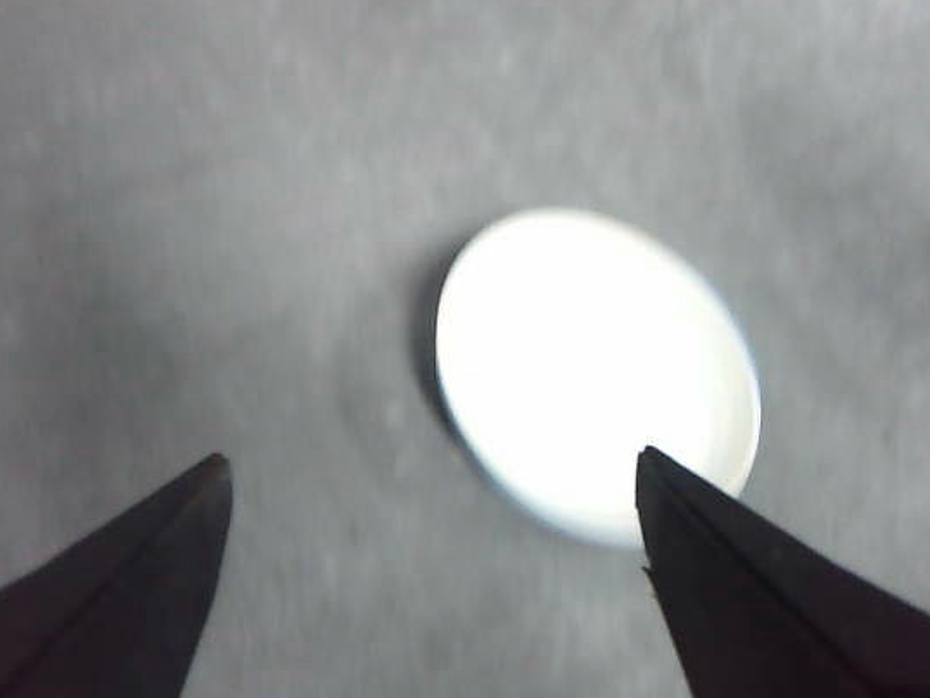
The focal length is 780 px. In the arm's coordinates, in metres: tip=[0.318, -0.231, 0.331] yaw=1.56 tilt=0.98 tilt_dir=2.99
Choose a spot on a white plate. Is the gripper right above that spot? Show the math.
White plate: pixel (597, 370)
Where the gripper would land: below the picture
Gap right in the picture ~ 0.157 m
Gap up in the picture ~ 0.187 m
Picture right, in the arm's axes = (cos(yaw), sin(yaw)) = (cos(1.56), sin(1.56)) = (0.011, 1.000)
Picture up, in the arm's axes = (-sin(yaw), cos(yaw)) = (-1.000, 0.011)
Move = gap right * picture right + gap up * picture up = 0.157 * (0.011, 1.000) + 0.187 * (-1.000, 0.011) = (-0.185, 0.159) m
New position = tip + move = (0.318, -0.231) + (-0.185, 0.159) = (0.133, -0.072) m
Length of the move = sqrt((-0.185)**2 + 0.159**2) = 0.244 m
Lined up (within 0.02 m)? 0.244 >= 0.02, so no
